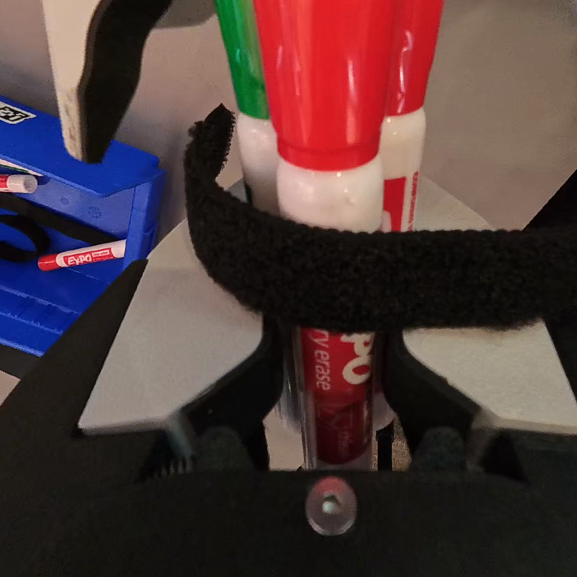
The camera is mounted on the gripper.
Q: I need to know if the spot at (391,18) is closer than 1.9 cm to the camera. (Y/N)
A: N.
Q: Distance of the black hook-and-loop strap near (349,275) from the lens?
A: Approx. 6.7 cm.
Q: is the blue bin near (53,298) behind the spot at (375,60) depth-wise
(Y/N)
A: Y.
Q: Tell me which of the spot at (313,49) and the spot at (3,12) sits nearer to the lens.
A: The spot at (313,49).
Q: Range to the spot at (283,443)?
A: Approx. 73.9 cm.
